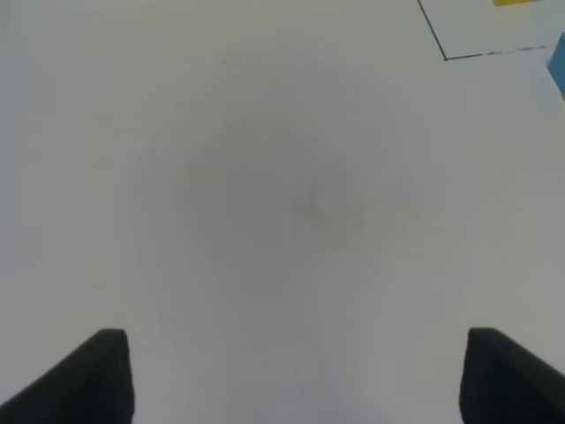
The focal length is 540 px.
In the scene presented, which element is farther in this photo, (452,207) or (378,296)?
(452,207)

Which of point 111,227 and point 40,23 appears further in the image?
point 40,23

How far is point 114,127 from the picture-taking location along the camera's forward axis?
48.5 cm

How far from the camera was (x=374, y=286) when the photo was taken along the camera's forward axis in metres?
0.381

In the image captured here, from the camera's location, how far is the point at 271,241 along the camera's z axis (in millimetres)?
407

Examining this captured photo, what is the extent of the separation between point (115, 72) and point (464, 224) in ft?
1.159

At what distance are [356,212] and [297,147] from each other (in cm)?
8.2

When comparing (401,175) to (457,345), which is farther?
(401,175)

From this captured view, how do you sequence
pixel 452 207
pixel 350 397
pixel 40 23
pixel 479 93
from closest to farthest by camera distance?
1. pixel 350 397
2. pixel 452 207
3. pixel 479 93
4. pixel 40 23

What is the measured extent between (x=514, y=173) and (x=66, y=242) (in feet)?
1.163

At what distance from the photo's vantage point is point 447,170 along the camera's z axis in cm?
43.4

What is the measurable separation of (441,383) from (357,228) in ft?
0.409

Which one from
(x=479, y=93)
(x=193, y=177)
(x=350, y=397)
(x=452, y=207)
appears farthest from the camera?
(x=479, y=93)

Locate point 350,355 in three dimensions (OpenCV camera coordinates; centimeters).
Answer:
(4.5, 9.6, 35.4)

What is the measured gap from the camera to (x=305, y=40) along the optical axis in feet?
1.758

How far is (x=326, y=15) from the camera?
1.825 ft

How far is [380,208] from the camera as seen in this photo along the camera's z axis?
0.418 meters

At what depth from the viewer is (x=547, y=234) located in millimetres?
395

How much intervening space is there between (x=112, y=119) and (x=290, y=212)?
0.194 metres

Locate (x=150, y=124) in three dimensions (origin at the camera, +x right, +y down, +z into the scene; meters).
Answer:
(-0.118, -0.076, 0.485)

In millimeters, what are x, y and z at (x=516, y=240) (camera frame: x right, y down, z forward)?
(171, 23, 394)

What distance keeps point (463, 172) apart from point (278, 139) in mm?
155

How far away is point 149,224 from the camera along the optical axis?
1.388 feet
